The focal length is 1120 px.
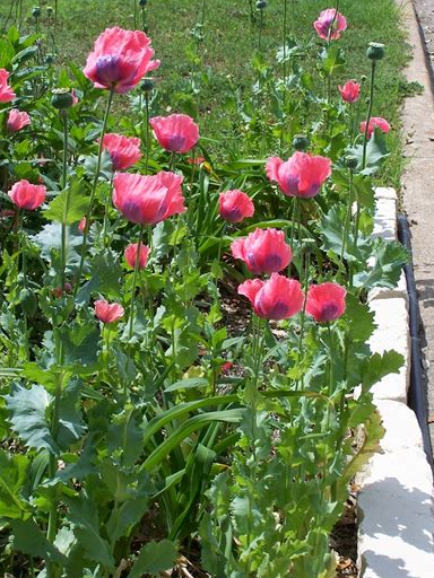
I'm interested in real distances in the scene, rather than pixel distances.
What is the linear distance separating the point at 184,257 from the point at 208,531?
3.13 ft

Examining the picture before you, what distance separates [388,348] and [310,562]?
1.54m

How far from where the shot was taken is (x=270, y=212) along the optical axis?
14.4ft

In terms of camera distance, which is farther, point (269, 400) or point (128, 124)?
point (128, 124)

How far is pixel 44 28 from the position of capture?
8593 millimetres

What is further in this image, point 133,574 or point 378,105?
point 378,105

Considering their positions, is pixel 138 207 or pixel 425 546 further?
pixel 425 546

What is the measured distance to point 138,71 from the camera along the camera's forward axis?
212 cm

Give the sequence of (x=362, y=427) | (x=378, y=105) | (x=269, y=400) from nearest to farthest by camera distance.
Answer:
(x=269, y=400) → (x=362, y=427) → (x=378, y=105)

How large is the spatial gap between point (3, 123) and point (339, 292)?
1.87m

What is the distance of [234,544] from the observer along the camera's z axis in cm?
244

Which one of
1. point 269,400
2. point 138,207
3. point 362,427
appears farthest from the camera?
point 362,427

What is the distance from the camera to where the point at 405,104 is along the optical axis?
704 centimetres

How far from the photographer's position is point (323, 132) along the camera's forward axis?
478 cm

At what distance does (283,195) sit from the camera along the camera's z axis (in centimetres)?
429

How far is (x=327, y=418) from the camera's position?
95.6 inches

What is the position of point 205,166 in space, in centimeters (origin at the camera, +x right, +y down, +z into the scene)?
(-5, -47, 430)

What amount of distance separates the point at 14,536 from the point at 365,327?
3.12 ft

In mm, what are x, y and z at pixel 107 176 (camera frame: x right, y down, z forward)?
(-298, -307, 3057)

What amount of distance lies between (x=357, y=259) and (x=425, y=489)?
606mm

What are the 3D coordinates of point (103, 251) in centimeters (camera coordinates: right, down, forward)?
(-26, -9, 257)

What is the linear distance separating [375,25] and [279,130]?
533 cm

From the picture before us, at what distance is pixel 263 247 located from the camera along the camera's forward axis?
2258 millimetres
